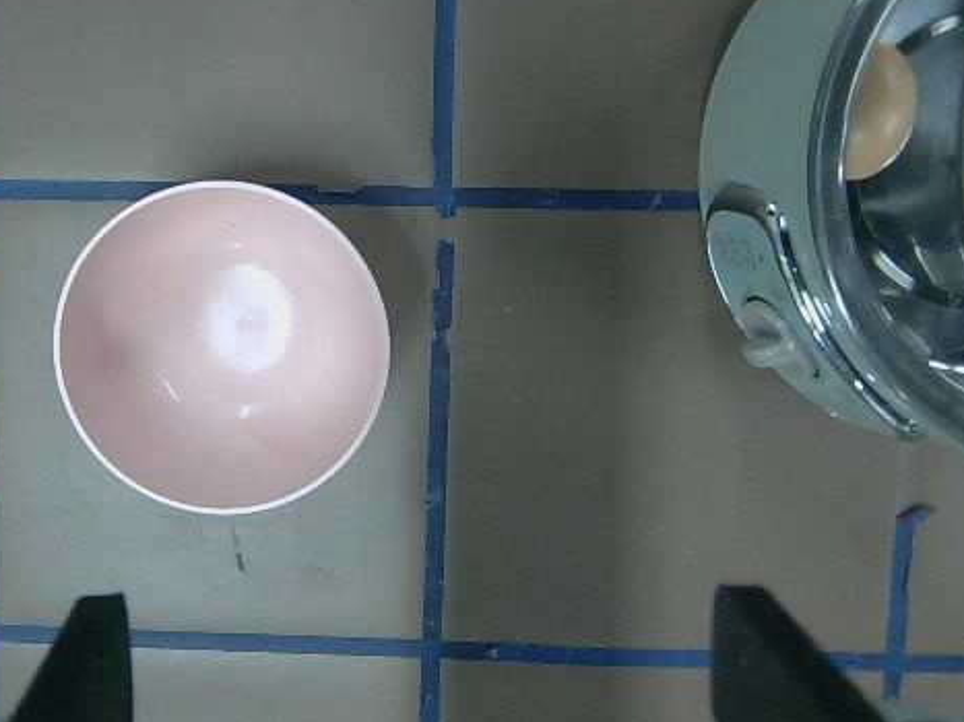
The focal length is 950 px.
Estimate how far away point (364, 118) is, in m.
0.475
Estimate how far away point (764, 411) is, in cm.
48.2
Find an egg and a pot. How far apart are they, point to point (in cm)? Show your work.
Egg: pixel (882, 116), depth ≈ 39.0 cm
Pot: pixel (851, 269), depth ≈ 35.2 cm
Difference across the image ≈ 7.1 cm
Depth difference = 39.0 - 35.2 = 3.8 cm
Total distance = √(difference across the image² + depth difference²) = √(7.1² + 3.8²) = 8.1 cm
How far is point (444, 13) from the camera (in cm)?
46.8
